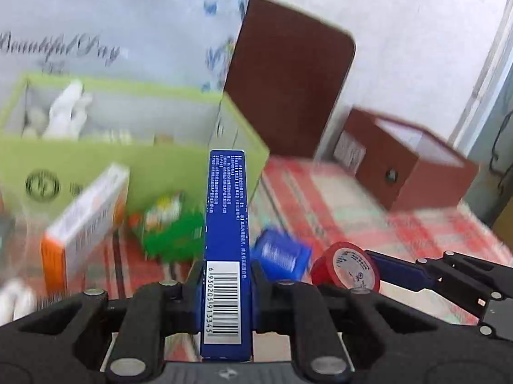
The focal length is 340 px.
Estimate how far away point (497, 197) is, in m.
1.110
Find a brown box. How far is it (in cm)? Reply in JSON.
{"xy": [406, 159], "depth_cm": 48.1}
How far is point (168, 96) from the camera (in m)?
0.445
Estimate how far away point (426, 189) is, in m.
0.523
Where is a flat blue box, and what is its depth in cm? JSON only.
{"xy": [226, 242], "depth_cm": 13.5}
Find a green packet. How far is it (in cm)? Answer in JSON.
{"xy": [173, 228], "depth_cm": 29.2}
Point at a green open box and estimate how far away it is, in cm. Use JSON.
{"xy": [122, 150], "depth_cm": 29.9}
